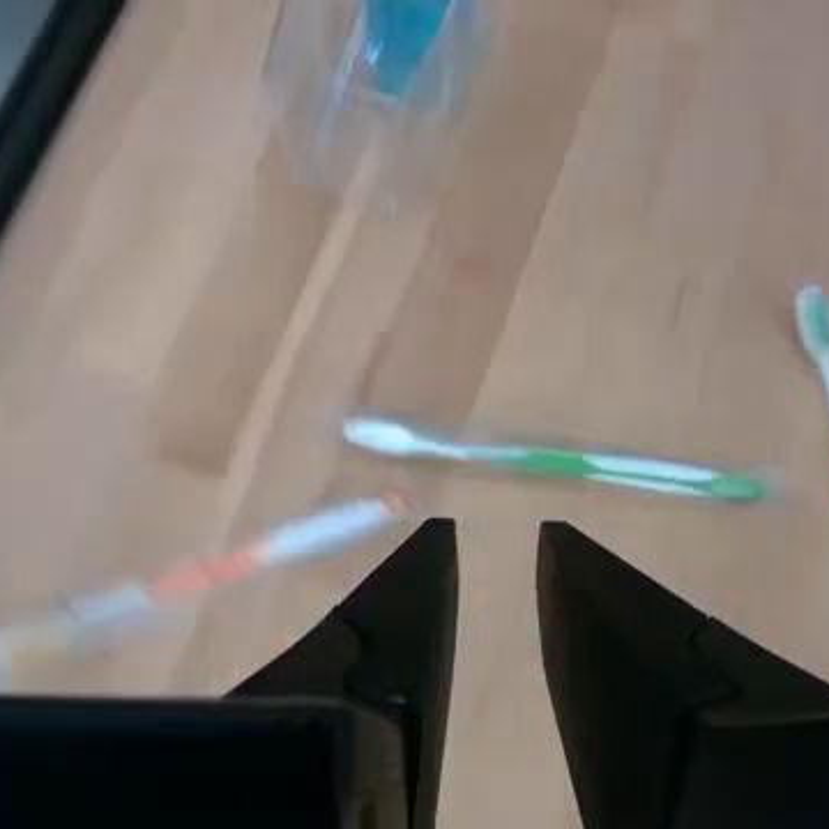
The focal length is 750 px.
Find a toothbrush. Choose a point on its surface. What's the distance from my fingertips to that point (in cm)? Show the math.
Where the fingertips would meet: at (492, 552), depth ~ 11.0 cm
Toothbrush: at (383, 436), depth ~ 33.7 cm
Forward = object depth - fingertip depth = 33.7 - 11.0 = 22.7 cm
Right of the fingertips ~ -2.8 cm
Down from the fingertips ~ -1.3 cm
Straight-line distance = sqrt(forward**2 + right**2 + down**2) = sqrt(22.7**2 + (-2.8)**2 + (-1.3)**2) = 22.9 cm
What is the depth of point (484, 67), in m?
0.377
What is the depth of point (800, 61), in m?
0.381
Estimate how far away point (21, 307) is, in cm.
34.7
